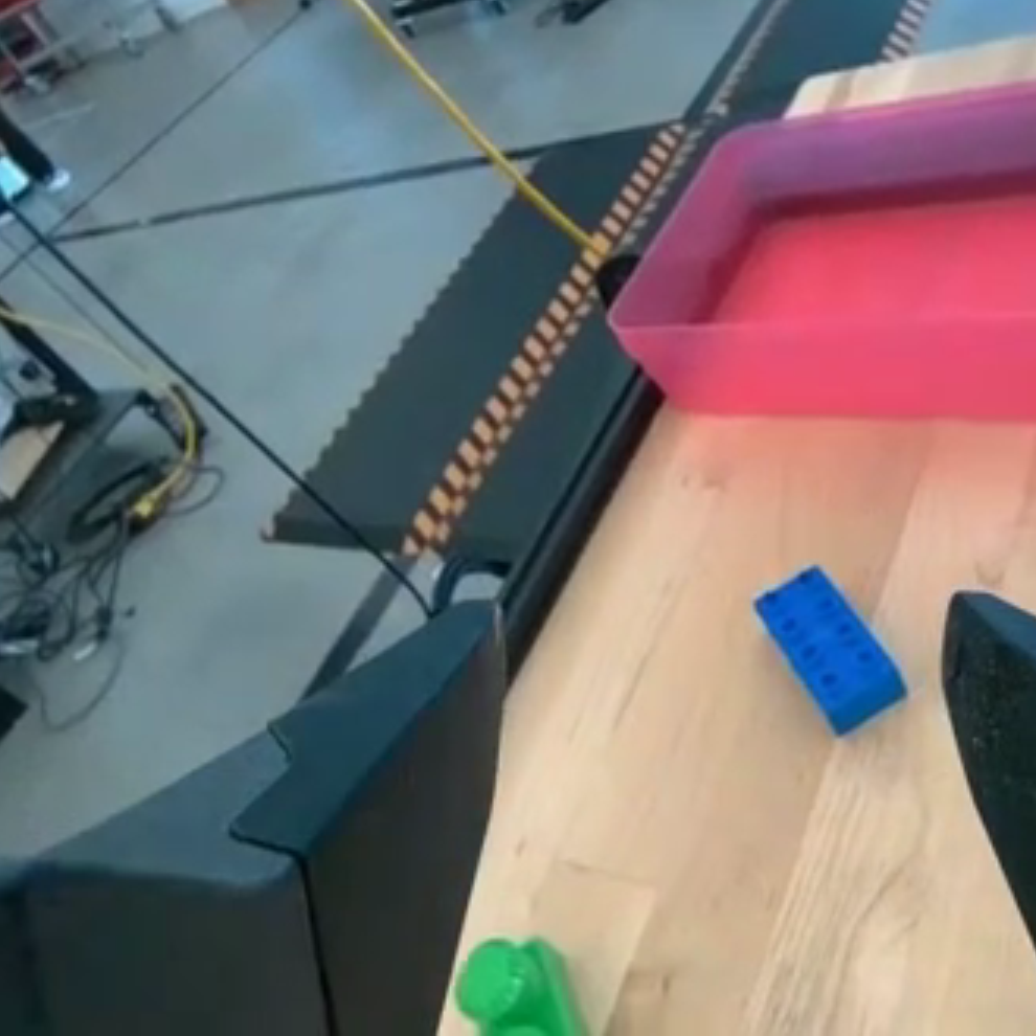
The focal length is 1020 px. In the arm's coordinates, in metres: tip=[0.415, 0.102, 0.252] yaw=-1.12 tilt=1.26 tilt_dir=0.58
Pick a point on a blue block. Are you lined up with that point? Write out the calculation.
Blue block: at (827, 654)
Going straight down, the gripper lands: below the image
Gap right in the image ≈ -0.021 m
Gap up in the image ≈ 0.187 m
Image right, in the arm's axes = (cos(yaw), sin(yaw)) = (cos(-1.12), sin(-1.12)) = (0.436, -0.900)
Image up, in the arm's axes = (-sin(yaw), cos(yaw)) = (0.900, 0.436)
Move = gap right × image right + gap up × image up = -0.021 × (0.436, -0.900) + 0.187 × (0.900, 0.436) = (0.159, 0.100) m
Goal = tip + move = (0.415, 0.102) + (0.159, 0.100) = (0.574, 0.202) m
Length of the move = √(0.159² + 0.100²) = 0.188 m
Lined up (within 0.02 m)? 0.188 ≥ 0.02, so no
